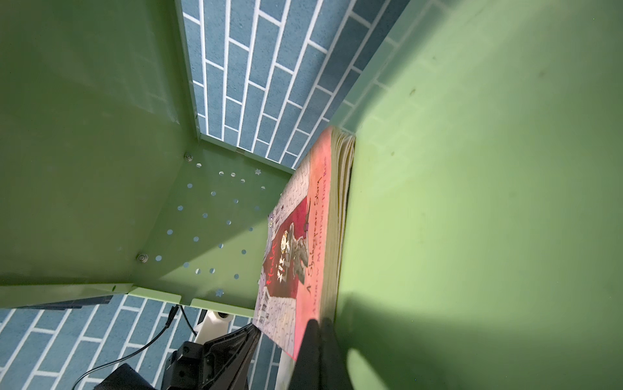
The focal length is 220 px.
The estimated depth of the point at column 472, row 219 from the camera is 53 mm.
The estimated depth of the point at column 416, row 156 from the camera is 75 mm.
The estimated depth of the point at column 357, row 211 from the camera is 114 mm.
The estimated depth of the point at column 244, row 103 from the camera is 496 mm.
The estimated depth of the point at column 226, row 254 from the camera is 288 mm.
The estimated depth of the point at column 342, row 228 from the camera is 120 mm.
